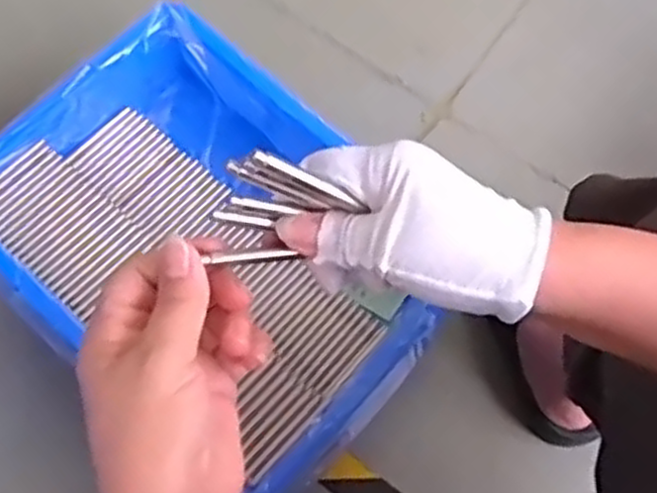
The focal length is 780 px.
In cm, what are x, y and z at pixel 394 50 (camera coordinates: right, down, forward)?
(8.3, -24.8, 96.8)

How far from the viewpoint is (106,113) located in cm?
76.8

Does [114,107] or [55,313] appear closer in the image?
[55,313]

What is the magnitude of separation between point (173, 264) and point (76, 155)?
449 millimetres

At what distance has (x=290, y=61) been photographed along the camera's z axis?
1027 mm

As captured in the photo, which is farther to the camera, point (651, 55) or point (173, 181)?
point (651, 55)

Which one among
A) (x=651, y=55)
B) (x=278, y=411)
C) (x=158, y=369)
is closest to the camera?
(x=158, y=369)

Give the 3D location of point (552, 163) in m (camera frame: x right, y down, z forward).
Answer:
(0.270, -0.100, 0.937)

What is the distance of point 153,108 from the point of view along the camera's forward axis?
0.82 meters

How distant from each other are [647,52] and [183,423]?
1.31 metres

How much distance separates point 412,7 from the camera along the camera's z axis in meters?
0.95

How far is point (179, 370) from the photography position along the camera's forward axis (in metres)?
0.32

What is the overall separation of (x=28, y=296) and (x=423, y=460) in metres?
0.42

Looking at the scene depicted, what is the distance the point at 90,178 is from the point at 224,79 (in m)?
0.16

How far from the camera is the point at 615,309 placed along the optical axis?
13.19 inches

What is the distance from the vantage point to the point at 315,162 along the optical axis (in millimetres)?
353

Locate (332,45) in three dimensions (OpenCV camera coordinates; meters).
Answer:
(0.006, -0.264, 1.000)

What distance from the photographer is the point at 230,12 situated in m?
1.04

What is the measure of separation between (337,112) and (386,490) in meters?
0.48

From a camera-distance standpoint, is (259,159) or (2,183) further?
(2,183)

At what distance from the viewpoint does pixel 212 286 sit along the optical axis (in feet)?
1.18

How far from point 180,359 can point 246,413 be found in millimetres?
334

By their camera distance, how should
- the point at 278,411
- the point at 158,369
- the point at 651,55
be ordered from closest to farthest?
the point at 158,369
the point at 278,411
the point at 651,55
